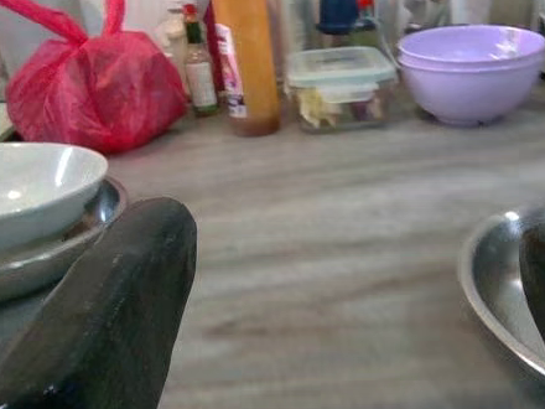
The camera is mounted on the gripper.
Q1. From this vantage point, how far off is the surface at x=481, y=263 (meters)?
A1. 0.236 m.

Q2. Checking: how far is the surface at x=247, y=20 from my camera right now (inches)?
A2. 19.3 in.

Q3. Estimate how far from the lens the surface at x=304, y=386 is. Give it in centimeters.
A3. 22.0 cm.

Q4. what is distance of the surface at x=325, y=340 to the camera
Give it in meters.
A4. 0.243 m.

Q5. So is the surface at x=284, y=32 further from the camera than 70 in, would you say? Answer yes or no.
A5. No.

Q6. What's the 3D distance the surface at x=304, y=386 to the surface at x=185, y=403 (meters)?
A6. 0.052 m.

